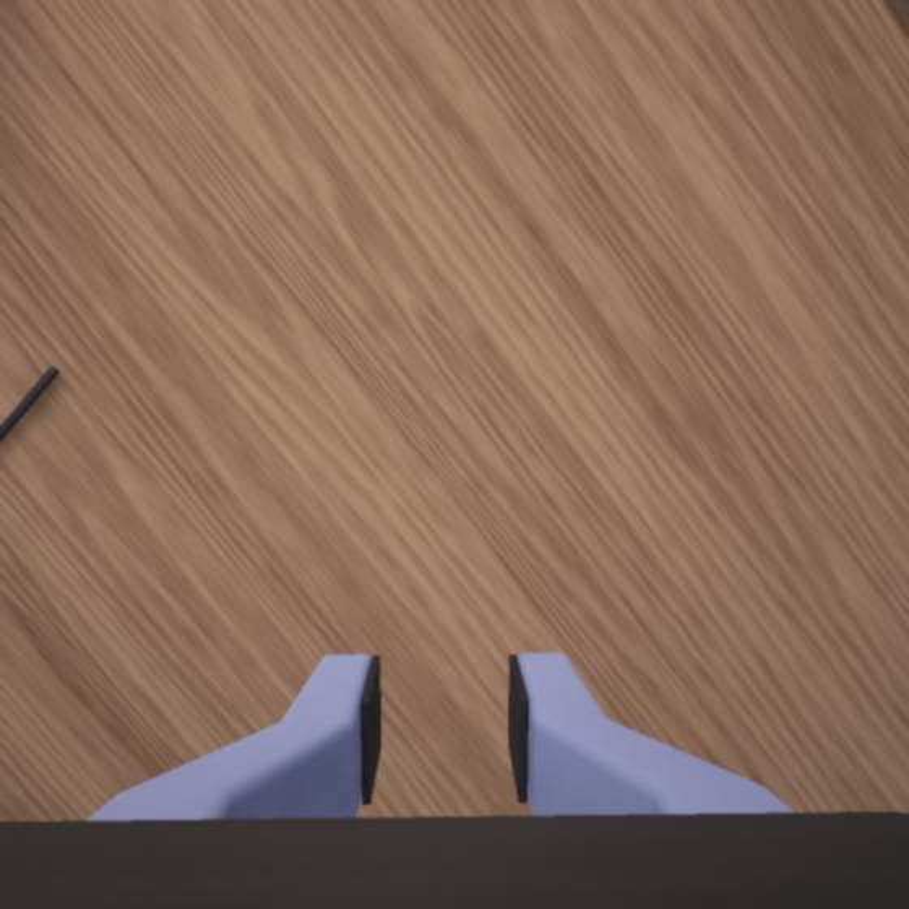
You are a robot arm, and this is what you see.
- Q: lateral offset of the driver bit near (28, 401) from the end effector's fingertips. I need it in millimetres.
- Left 144 millimeters.
- Are my finger tips less than 100 millimeters off from the point at (497, 117)? True or false?
- False.
- What's the remaining forward stroke to the driver bit near (28, 401) in millimetres?
- About 96 millimeters.
- In the picture from the camera on the wrist, what's the up/down difference between the driver bit near (28, 401) and the gripper's direction line in millimetres?
- Up 56 millimeters.
